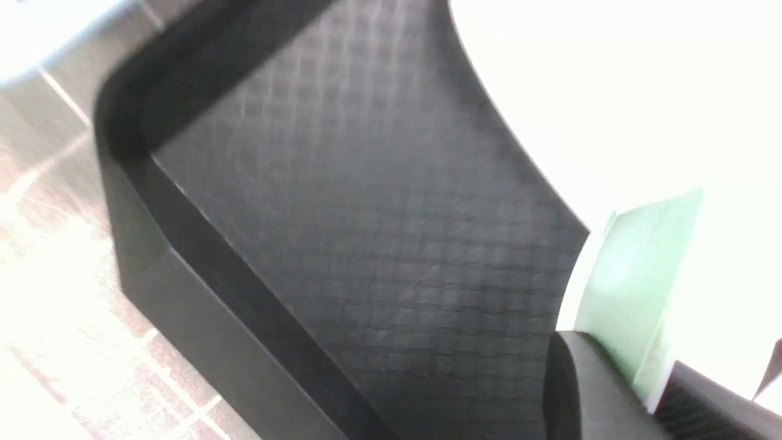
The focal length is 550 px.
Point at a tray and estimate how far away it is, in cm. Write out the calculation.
Pixel: (349, 234)
Opposite edges: (112, 220), (577, 220)
Apparent size = 577 - 112 = 465 px
Actual size ≈ 19.9 cm
Distance = focal length · actual size / apparent size = 550 · 19.9 / 465 = 23.5 cm
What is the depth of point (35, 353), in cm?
22.7
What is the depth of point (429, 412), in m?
0.254
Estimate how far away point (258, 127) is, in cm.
23.4
